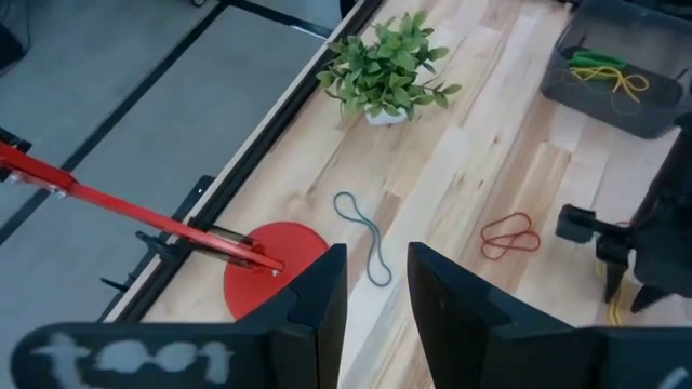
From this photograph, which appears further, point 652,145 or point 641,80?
point 641,80

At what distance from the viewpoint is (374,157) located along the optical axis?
53.0cm

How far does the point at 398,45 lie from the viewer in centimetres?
39.5

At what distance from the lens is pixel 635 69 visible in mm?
540

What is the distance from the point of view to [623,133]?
501 mm

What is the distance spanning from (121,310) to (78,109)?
188.8cm

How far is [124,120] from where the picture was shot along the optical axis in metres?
1.77

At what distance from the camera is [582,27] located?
0.58 meters

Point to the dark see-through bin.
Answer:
[616,65]

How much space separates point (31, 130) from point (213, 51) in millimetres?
1026

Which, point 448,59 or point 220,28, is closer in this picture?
point 448,59

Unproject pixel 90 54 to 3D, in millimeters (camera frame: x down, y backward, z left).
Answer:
(-834, -2009, 1495)

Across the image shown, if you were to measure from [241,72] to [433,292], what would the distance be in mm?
1950

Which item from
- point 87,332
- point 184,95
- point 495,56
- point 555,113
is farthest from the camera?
point 184,95

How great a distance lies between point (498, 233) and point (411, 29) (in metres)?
0.28

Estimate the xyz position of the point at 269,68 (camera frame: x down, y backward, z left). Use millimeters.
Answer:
(-672, -1812, 406)

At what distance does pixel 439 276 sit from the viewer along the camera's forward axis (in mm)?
80

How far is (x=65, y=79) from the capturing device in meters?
1.95
